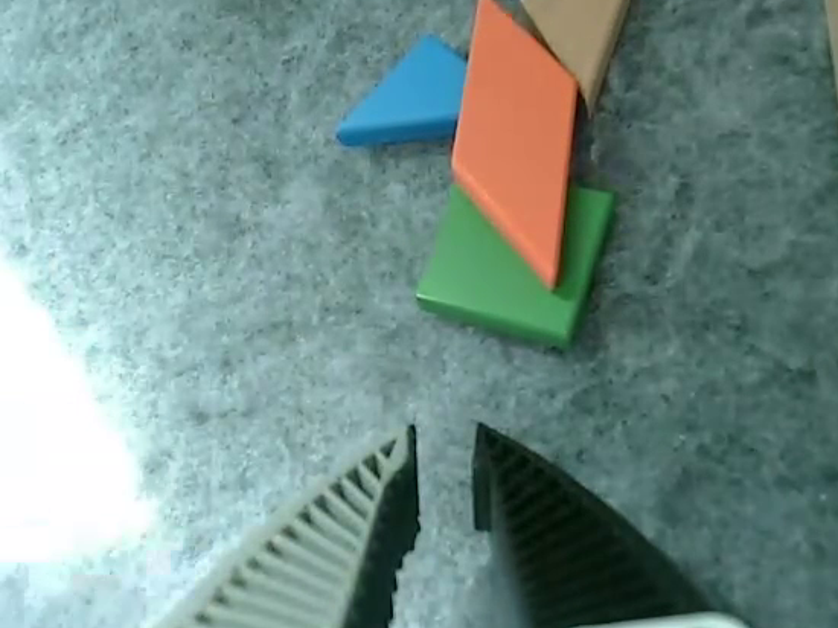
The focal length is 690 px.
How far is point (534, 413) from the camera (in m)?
0.137
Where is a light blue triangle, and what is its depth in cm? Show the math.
Position in the image: (404, 102)
Edge pixels: (381, 143), (464, 56)
Size in pixels = √((464 - 381)² + (143 - 56)²) = 120 px
True size ≈ 2.6 cm
Distance = focal length · true size / size in pixels = 690 · 2.6 / 120 = 14.9 cm
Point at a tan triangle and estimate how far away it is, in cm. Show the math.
Position in the image: (587, 11)
Edge pixels: (521, 6), (618, 39)
Size in pixels = √((618 - 521)² + (39 - 6)²) = 102 px
True size ≈ 2.3 cm
Distance = focal length · true size / size in pixels = 690 · 2.3 / 102 = 15.6 cm
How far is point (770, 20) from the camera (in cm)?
14.7
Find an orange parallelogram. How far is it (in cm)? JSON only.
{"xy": [518, 134], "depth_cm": 14.5}
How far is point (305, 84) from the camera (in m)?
0.156
